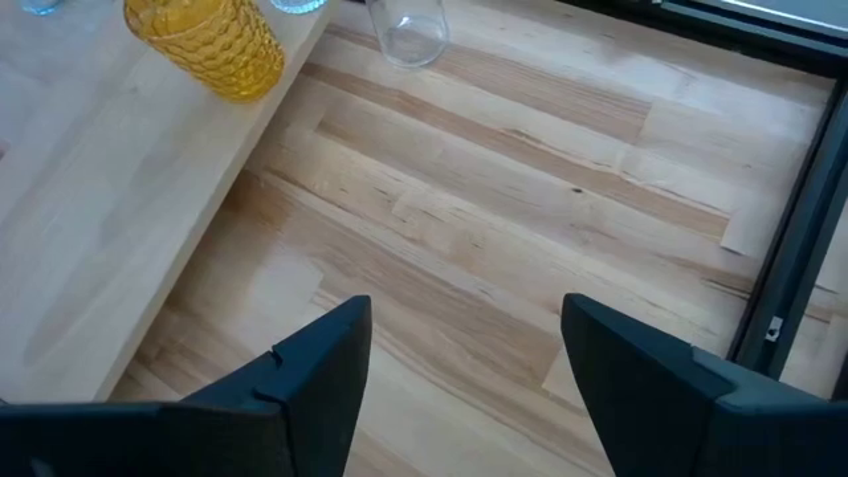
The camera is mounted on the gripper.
Prompt: Which way is the amber-yellow vase @ (210, 33) from the fingertips, left or right, and how far? Roughly is fine.
Response: Left by 6 inches.

Prompt: Along the direction of approach, how far does the amber-yellow vase @ (210, 33) lie ahead of the tips? Roughly is fine.
Response: Approx. 7 inches.

